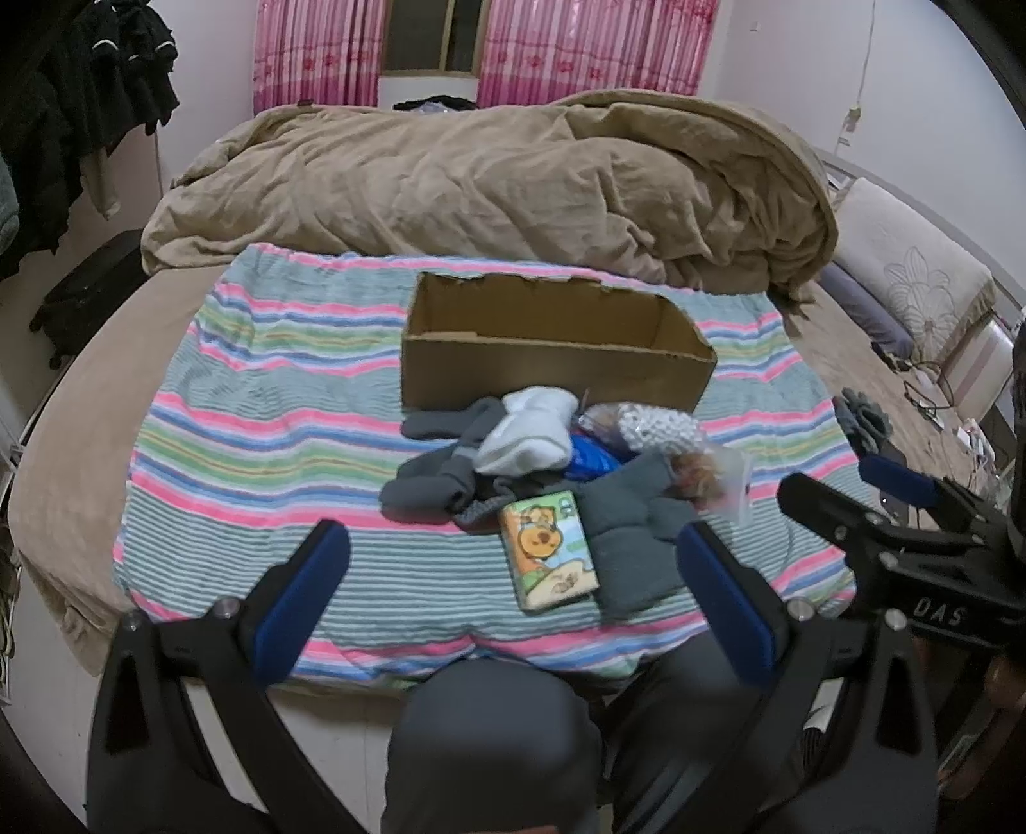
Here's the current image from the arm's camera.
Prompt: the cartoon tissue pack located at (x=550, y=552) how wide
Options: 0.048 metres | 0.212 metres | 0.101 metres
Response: 0.048 metres

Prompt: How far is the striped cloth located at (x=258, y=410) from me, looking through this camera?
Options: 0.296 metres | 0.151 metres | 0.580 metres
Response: 0.296 metres

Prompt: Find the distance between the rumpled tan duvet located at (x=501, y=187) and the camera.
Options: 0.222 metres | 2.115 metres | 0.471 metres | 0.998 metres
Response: 0.471 metres

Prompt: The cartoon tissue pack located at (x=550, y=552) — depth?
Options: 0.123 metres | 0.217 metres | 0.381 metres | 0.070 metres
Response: 0.217 metres

